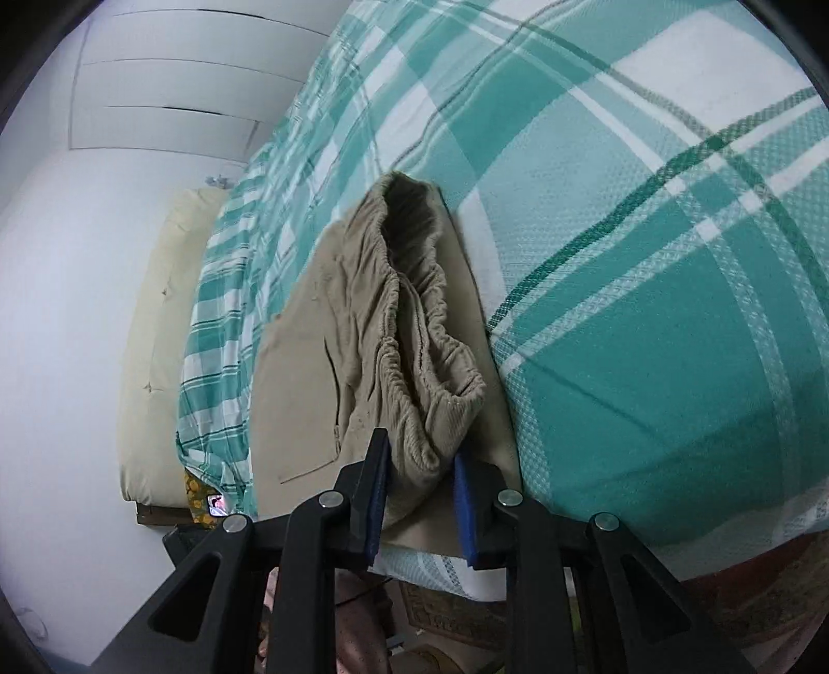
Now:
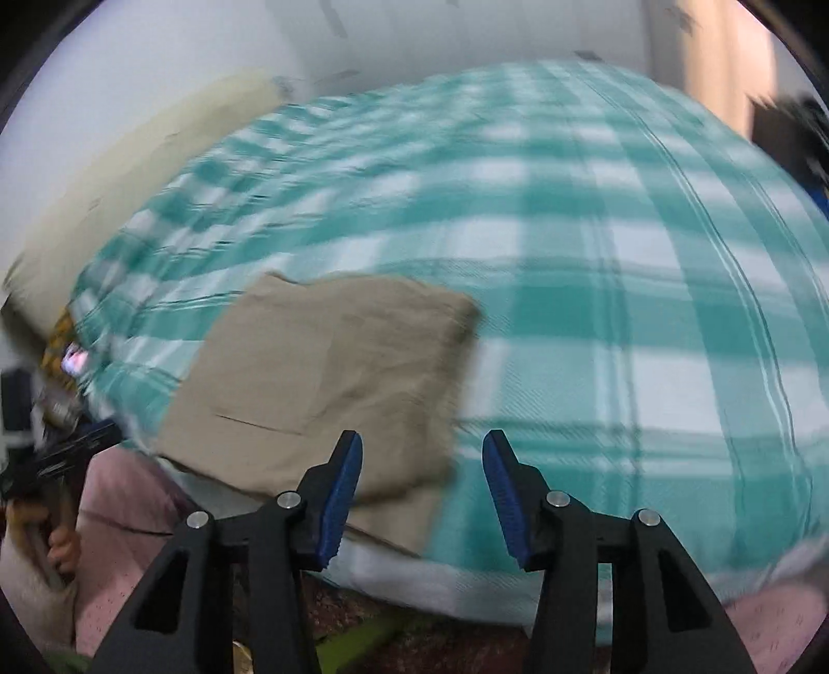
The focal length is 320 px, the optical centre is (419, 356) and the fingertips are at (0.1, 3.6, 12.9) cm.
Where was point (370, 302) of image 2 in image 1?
[322, 270]
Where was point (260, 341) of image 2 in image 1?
[279, 390]
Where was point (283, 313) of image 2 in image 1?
[282, 347]
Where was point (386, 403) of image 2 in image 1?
[376, 369]
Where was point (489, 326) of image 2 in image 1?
[456, 192]
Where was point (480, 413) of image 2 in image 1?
[495, 296]
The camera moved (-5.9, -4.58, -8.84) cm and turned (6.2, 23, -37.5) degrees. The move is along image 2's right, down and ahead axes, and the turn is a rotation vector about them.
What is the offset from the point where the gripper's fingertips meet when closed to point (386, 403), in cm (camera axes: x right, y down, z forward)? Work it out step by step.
Match in image 1: (376, 369)
Lens distortion: small
Without the rotation = (376, 369) rotated by (-6.2, -23, 37.5) degrees = (228, 327)
Shift in x = 228 - 386 = -158 px
Pixels from centre = 228 - 419 = -191 px
Depth = (focal length · move right - pixels from centre · move ahead) / shift = (320 · (-5.9) - (-191) · (-8.84)) / (-158) = (-1888 - 1688.44) / (-158) = -3576.44 / (-158) = 22.6 cm
Right of the camera = (x - centre x) · depth / focal length = (386 - 419) · 22.6 / 320 = -2.3 cm
Down from the camera = (y - centre y) · depth / focal length = (403 - 356) · 22.6 / 320 = 3.3 cm
Offset = (right, down, depth) - fingertips = (-2.3, 3.3, 22.6) - (0.1, 3.6, 12.9) = (-2.4, -0.3, 9.7) cm
If I closed now, would that point be between the fingertips? no
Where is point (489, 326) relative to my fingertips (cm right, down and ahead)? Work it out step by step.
Match in image 1: (456, 192)
Lens distortion: too large to triangulate
Estimated depth ≈ 27.6 cm
Right of the camera ≈ 6.2 cm
Down from the camera ≈ -2.6 cm
Offset = (right, down, depth) - fingertips = (6.2, -2.6, 27.6) - (0.1, 3.6, 12.9) = (6.1, -6.2, 14.7) cm
If I closed now, would that point be between the fingertips? no
